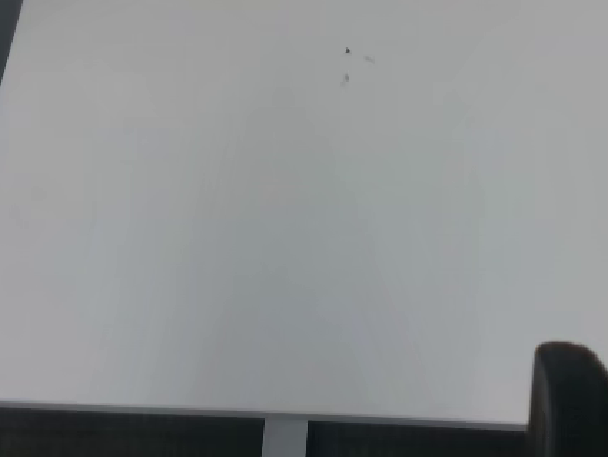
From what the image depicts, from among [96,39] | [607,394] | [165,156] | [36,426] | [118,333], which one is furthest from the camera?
[36,426]

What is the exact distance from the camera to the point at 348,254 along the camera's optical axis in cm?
50.4

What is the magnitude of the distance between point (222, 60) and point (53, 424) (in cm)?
91.2

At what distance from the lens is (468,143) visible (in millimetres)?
530

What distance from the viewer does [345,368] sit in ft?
1.560

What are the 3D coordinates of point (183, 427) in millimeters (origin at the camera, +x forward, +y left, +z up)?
(1308, 174, -291)

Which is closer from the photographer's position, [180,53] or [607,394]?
[607,394]

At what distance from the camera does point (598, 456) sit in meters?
0.092

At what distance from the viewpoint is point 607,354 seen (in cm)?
46.9

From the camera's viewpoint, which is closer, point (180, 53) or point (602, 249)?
point (602, 249)

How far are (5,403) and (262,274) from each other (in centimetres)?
15.1

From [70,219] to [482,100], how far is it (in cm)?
26.0

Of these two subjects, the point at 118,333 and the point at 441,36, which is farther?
the point at 441,36

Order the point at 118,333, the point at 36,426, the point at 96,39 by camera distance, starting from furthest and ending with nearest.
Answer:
the point at 36,426 > the point at 96,39 > the point at 118,333

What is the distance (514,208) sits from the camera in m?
0.509

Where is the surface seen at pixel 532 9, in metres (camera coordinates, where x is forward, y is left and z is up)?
(0.569, -0.151, 0.145)

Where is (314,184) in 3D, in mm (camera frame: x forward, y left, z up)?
(525, -6, 27)

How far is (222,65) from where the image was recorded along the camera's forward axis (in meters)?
0.566

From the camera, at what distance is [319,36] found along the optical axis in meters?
0.571

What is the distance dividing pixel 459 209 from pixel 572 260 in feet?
0.231

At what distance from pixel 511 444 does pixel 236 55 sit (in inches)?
34.44

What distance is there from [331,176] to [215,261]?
0.281 feet

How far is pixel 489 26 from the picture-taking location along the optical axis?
56.6 cm
